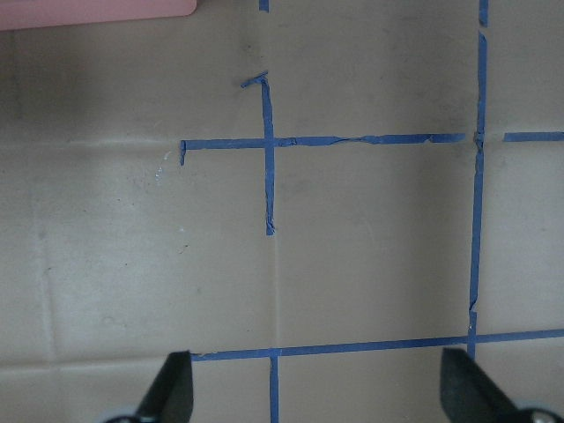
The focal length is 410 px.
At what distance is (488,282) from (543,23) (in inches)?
11.70

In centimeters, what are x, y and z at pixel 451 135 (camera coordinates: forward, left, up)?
(45.7, -18.7, 8.5)

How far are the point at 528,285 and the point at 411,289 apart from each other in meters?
0.144

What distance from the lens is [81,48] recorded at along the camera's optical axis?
414 millimetres

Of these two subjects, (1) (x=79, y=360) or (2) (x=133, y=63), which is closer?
(2) (x=133, y=63)

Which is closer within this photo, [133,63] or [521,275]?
[133,63]

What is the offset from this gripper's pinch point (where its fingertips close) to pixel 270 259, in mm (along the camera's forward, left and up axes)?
(300, 27, 4)

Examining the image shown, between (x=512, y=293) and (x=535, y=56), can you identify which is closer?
(x=535, y=56)

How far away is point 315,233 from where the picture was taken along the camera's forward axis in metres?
0.460

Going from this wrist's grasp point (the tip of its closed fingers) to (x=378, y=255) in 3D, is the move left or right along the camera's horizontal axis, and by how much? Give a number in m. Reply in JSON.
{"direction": "right", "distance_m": 0.097}

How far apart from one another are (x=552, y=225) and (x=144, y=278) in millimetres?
474

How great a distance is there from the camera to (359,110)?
1.460 ft

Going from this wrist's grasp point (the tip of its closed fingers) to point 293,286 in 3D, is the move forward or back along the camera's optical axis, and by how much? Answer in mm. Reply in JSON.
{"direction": "forward", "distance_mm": 306}

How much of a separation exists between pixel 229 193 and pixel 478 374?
0.350 m

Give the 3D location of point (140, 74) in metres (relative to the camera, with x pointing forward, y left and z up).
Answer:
(0.422, 0.148, 0.141)

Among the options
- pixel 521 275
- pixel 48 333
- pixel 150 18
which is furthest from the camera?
pixel 521 275

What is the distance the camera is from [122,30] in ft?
1.360

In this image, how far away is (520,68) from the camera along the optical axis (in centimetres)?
45.3

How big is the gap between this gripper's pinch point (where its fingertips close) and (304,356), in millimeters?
337

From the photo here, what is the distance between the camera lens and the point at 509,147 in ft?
1.522

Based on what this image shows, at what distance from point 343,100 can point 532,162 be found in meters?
0.231

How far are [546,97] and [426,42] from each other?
6.06 inches

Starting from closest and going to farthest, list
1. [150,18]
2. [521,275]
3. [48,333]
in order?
1. [150,18]
2. [48,333]
3. [521,275]

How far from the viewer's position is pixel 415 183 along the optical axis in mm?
461

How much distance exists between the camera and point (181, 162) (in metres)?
0.437

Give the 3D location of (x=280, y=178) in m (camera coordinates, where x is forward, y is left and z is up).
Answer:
(0.448, 0.003, 0.036)

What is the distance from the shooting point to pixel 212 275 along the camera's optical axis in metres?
0.457
